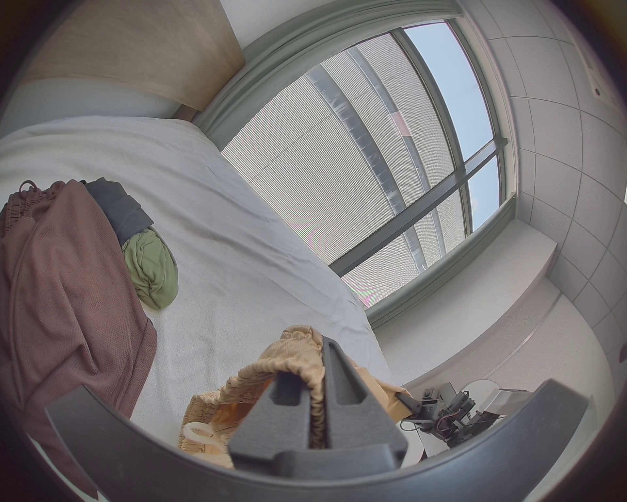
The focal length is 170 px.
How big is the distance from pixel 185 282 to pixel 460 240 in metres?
2.592

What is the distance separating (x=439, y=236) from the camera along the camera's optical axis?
1.620 m

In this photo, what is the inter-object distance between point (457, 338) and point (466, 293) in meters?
0.559

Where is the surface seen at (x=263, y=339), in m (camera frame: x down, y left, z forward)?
(0.206, 0.118, 0.361)

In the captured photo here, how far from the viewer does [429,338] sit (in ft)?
5.219

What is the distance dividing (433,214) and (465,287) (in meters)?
1.075

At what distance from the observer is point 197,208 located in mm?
422

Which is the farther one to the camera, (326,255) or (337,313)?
(326,255)

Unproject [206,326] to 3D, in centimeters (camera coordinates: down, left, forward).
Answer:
(13.9, 19.8, 26.7)

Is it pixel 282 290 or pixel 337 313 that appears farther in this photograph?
pixel 337 313

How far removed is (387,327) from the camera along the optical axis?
1.966 metres

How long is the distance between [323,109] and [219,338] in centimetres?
132.5

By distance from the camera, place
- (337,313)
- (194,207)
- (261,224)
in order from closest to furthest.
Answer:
(194,207) < (261,224) < (337,313)

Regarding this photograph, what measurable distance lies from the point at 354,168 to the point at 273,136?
2.084 ft

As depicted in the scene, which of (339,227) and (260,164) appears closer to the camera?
(260,164)

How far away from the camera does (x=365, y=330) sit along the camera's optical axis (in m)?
1.140

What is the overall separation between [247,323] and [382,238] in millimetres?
1378

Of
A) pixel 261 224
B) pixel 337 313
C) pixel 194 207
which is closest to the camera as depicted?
pixel 194 207

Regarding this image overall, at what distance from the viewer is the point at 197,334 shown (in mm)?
240

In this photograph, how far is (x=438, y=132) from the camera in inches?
43.36

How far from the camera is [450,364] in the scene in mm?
1485

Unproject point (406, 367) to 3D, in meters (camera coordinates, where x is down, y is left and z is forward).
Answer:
(1.342, -1.077, 1.556)

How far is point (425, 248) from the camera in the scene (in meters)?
1.658
